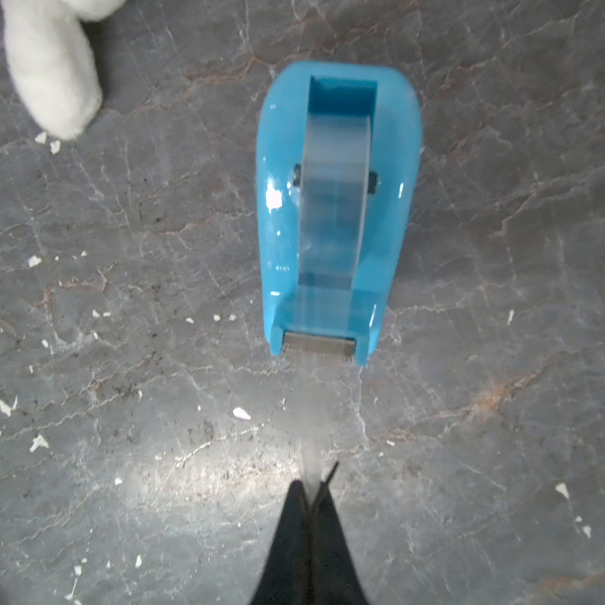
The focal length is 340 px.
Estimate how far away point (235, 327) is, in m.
0.162
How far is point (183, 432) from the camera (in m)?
0.172
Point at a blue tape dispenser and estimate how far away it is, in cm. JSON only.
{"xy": [364, 173], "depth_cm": 9.9}
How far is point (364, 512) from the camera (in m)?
0.172
